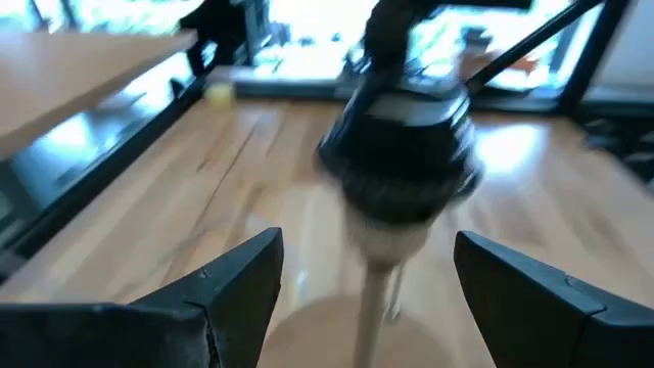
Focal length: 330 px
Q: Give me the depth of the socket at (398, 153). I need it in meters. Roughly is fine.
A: 0.10m.
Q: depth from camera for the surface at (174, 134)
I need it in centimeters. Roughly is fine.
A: 56cm.
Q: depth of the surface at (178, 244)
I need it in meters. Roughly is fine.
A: 0.36m.
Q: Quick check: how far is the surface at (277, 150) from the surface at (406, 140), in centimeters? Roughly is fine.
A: 43cm.
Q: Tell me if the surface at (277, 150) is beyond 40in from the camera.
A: No.
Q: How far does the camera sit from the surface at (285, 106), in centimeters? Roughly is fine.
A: 65cm.
